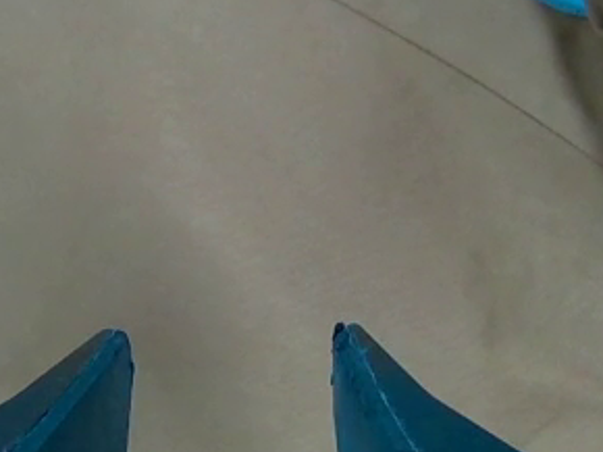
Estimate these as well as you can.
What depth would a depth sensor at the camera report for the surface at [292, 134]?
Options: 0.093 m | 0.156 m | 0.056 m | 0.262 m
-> 0.262 m
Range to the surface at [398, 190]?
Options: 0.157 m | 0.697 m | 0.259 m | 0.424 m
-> 0.259 m
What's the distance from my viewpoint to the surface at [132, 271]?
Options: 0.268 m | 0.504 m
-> 0.268 m
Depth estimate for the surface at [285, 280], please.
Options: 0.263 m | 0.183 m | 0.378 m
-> 0.263 m
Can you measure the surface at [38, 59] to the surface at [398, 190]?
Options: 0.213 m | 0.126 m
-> 0.126 m
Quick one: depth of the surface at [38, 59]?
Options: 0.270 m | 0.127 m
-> 0.270 m
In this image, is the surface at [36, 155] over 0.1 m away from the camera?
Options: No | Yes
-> Yes
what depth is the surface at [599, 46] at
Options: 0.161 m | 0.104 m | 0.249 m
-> 0.249 m
